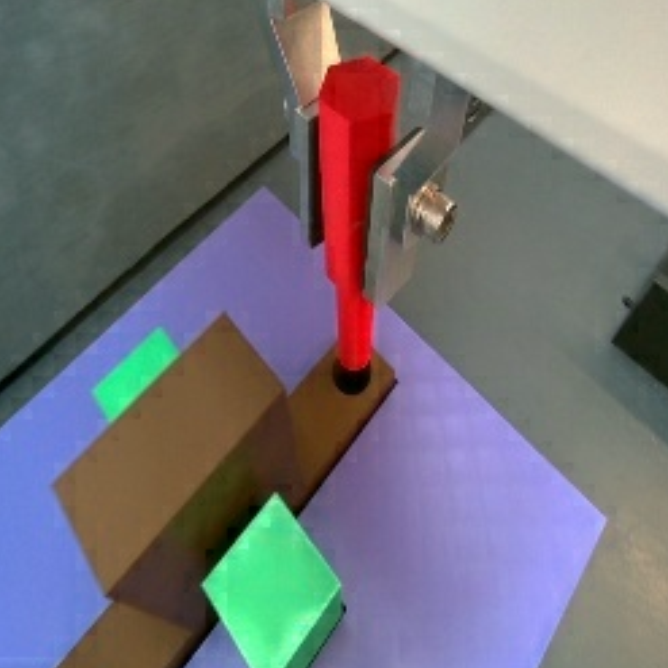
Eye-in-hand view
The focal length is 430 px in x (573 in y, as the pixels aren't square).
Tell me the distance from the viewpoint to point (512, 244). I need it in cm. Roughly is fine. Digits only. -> 32
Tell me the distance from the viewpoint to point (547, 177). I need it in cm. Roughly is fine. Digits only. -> 35
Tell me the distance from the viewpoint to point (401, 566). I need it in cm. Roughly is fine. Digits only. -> 18
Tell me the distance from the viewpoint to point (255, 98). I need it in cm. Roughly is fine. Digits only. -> 35
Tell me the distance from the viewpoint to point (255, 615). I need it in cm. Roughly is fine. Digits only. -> 12
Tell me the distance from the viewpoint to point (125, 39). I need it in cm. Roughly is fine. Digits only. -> 30
